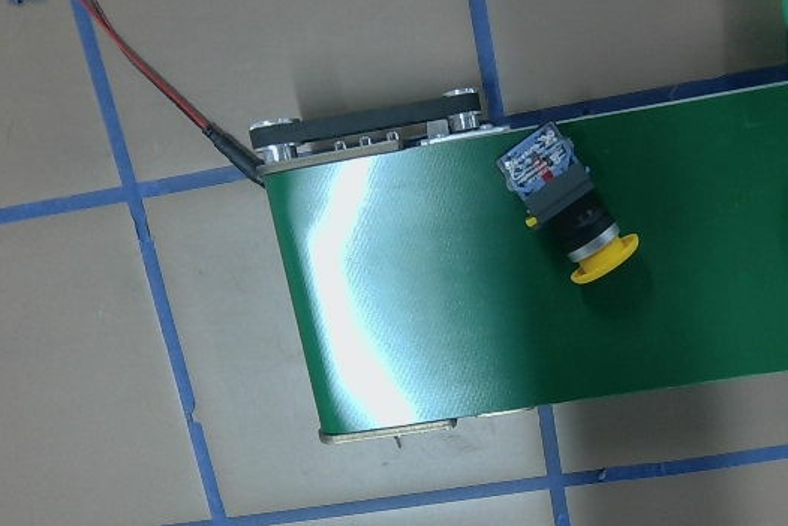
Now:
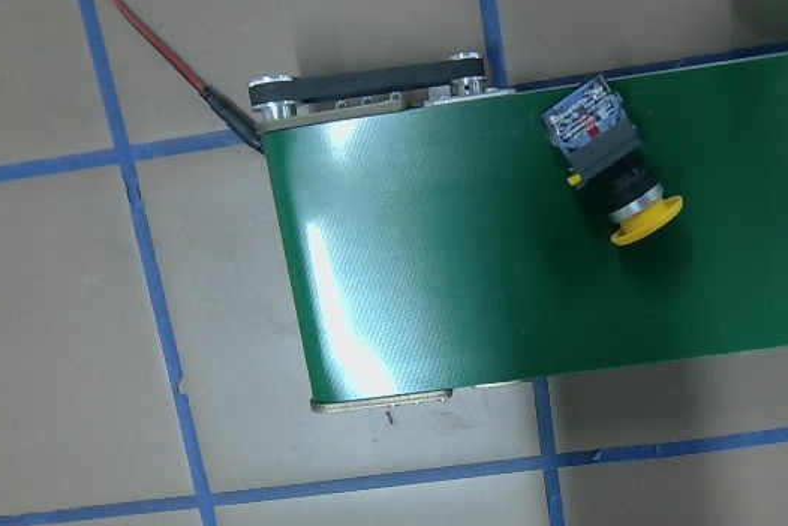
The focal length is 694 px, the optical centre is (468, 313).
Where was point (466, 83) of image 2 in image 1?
[462, 118]
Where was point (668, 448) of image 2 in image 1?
[673, 466]
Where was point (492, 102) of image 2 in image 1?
[487, 140]
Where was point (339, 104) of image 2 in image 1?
[338, 144]
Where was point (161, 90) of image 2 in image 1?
[165, 129]
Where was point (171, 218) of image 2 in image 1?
[179, 252]
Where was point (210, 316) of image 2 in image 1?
[220, 347]
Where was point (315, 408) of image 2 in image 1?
[323, 439]
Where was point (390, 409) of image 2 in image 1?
[397, 436]
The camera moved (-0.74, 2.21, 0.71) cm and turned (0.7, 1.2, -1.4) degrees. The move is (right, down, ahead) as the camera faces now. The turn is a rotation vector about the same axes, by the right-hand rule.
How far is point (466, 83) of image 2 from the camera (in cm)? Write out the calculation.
In image 1: (462, 118)
Lens distortion: small
Corrected for the turn = (462, 118) rotated by (-0.7, -1.2, 1.4) degrees = (452, 127)
Parallax in y = 127 − 83 = 44 px
Pixels from centre = 127 − 313 = -186 px
Depth = (focal length × move down − pixels from centre × move ahead) / parallax = (694 × 2.21 − (-186) × 0.71) / 44 = (1533.74 − (-132.06)) / 44 = 1665.8 / 44 = 37.9 cm
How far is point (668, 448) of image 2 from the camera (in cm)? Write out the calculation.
In image 1: (673, 466)
Lens distortion: small
Corrected for the turn = (673, 466) rotated by (-0.7, -1.2, 1.4) degrees = (654, 479)
Parallax in y = 479 − 448 = 31 px
Pixels from centre = 479 − 313 = 166 px
Depth = (focal length × move down − pixels from centre × move ahead) / parallax = (694 × 2.21 − 166 × 0.71) / 31 = (1533.74 − 117.86) / 31 = 1415.88 / 31 = 45.7 cm
